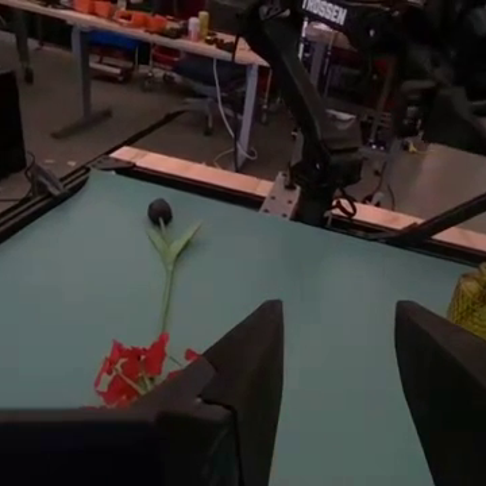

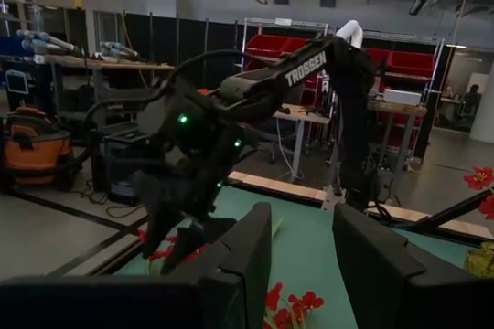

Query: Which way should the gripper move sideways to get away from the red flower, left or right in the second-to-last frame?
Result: right
